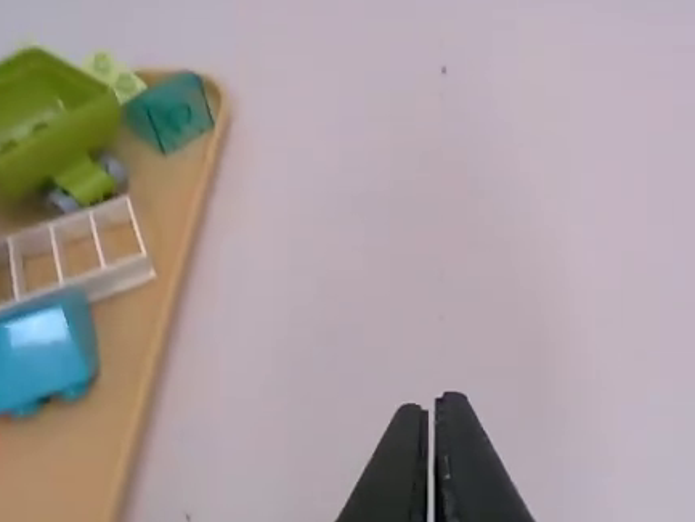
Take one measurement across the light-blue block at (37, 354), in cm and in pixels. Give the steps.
True span ≈ 3.4 cm
Endpoints: (20, 308), (54, 397)
Span in pixels = √((54 − 20)² + (397 − 308)²) = 95 px
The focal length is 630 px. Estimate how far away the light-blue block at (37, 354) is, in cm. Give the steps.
Depth = focal length × true span / span in pixels = 630 × 3.4 / 95 = 22.5 cm
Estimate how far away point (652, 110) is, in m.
0.340
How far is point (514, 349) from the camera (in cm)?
24.4
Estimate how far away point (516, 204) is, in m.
0.294
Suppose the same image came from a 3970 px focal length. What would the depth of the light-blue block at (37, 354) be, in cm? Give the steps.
Depth = focal length × true span / span in pixels = 3970 × 3.4 / 95 = 142.1 cm
